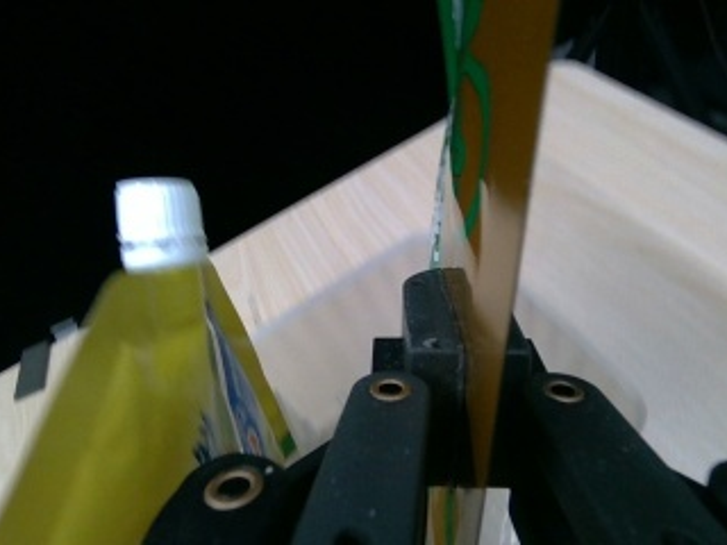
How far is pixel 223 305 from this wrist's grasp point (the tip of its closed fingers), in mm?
86

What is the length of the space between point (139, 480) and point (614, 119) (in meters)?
0.409

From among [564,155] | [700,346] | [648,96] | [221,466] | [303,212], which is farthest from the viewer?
[648,96]

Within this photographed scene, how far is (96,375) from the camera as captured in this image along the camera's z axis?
0.098 m

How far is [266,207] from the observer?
891mm

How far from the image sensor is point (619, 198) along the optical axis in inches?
13.12

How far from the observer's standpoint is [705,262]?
28.6 cm

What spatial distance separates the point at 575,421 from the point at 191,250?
0.102m

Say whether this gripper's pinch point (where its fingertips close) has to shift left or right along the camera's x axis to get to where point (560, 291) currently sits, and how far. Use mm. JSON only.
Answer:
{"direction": "right", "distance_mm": 107}

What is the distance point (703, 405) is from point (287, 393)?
0.700ft

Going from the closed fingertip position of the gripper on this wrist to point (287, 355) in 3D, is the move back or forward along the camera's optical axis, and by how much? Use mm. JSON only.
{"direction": "forward", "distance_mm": 134}

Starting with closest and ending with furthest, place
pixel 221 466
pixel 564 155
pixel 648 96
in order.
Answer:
pixel 221 466 < pixel 564 155 < pixel 648 96

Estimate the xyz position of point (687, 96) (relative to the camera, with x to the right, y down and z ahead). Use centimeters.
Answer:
(78.4, -42.7, 113.6)

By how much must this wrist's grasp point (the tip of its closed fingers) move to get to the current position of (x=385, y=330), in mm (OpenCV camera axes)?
(-4, 25, 158)

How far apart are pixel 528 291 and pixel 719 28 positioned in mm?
1132

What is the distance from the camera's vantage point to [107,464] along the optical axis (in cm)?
9.4

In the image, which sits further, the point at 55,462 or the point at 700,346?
the point at 700,346

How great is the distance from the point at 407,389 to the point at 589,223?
30.0cm

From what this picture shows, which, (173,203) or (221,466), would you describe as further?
(173,203)

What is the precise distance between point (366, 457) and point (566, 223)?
1.027 feet

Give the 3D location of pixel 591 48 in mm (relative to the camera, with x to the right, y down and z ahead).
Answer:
(566, -555, 1182)

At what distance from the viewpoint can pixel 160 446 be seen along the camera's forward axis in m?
0.096

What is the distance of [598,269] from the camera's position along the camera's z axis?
0.304 metres

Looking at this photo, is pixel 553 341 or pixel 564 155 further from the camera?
pixel 564 155

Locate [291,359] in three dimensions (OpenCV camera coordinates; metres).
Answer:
(-0.035, 0.044, 0.249)

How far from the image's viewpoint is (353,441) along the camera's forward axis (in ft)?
0.202

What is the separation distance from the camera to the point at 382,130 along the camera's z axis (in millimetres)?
937
